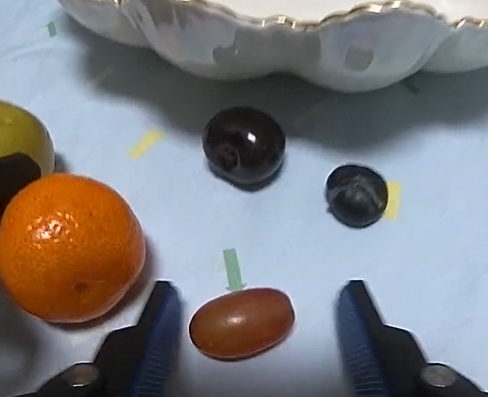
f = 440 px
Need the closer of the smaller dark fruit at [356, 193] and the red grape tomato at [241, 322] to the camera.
the red grape tomato
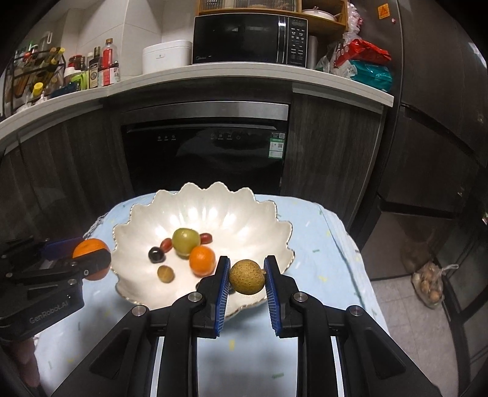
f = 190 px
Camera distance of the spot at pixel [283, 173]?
591 mm
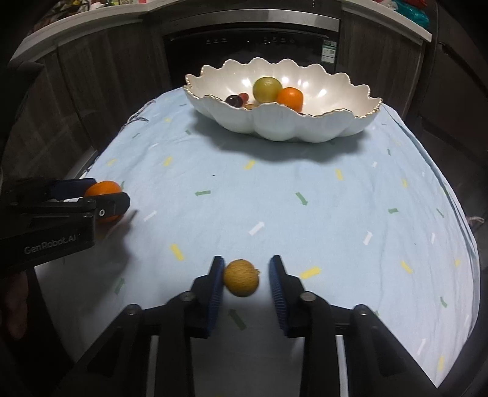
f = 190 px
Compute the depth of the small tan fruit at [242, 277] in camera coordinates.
103 mm
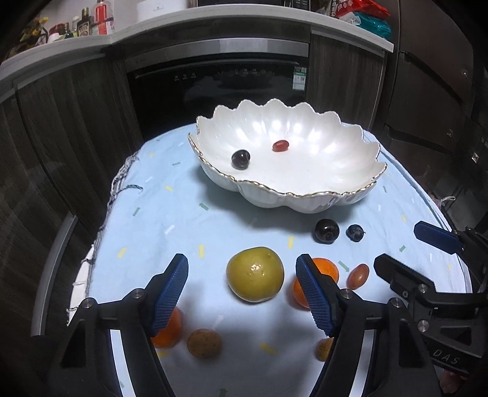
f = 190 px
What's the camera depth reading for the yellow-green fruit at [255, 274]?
128 mm
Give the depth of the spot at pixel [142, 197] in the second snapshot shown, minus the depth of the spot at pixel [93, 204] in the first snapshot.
328 mm
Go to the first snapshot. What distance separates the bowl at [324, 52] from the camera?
118 mm
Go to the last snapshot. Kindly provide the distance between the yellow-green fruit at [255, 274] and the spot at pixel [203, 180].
169 mm
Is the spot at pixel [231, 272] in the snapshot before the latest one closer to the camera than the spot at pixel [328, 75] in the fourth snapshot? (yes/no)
yes
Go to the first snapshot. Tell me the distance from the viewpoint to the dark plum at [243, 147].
141 mm
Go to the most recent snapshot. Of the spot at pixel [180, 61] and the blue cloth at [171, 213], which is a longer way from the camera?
the spot at pixel [180, 61]
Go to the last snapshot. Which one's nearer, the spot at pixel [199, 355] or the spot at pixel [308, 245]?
the spot at pixel [199, 355]
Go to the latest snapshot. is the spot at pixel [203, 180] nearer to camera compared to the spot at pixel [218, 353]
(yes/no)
no
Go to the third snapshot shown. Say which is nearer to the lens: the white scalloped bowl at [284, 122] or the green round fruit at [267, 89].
the white scalloped bowl
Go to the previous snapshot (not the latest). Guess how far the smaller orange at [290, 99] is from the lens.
209 mm
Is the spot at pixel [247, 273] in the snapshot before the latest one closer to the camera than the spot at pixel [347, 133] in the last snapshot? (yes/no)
yes
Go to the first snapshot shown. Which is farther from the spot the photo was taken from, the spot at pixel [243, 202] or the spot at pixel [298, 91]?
the spot at pixel [298, 91]
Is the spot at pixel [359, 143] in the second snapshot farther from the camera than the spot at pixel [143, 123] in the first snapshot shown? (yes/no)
yes
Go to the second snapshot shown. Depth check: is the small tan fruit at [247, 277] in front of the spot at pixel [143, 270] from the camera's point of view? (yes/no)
yes
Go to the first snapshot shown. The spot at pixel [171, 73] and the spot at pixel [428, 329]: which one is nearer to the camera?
the spot at pixel [428, 329]
